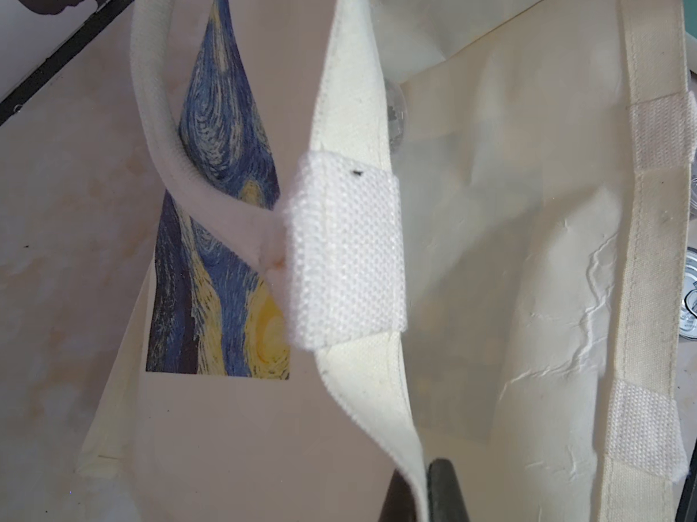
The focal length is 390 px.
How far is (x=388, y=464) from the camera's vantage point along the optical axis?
0.077 metres

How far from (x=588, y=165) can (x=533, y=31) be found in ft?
0.309

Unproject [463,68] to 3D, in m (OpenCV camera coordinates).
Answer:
(0.092, -0.142, 0.296)

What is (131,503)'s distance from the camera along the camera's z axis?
324 mm

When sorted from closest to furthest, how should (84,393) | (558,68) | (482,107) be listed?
(558,68)
(482,107)
(84,393)

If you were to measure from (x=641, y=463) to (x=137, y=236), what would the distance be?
407 millimetres

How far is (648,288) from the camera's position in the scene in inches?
7.26

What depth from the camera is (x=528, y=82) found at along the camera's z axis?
25.6cm

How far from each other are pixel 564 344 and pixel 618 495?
72 mm

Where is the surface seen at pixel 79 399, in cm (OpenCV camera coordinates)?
(-20.8, 10.4, 34.6)

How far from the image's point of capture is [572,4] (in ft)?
0.726

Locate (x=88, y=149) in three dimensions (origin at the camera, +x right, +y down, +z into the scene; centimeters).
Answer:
(-23.5, -9.7, 41.1)

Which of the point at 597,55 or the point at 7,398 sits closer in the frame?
the point at 597,55

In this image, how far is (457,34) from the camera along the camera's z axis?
279mm

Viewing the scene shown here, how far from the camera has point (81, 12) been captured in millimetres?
471

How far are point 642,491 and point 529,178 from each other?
18.6 centimetres

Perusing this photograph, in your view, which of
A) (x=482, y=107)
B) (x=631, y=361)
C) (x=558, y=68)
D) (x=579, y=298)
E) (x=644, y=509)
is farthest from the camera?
(x=482, y=107)

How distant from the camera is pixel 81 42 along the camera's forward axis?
0.464 metres

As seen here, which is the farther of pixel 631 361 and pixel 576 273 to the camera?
pixel 576 273

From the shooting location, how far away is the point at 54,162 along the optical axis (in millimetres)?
408

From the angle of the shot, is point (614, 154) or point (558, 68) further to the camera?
point (558, 68)

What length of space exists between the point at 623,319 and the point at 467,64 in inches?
8.30

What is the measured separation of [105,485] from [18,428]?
0.259 ft
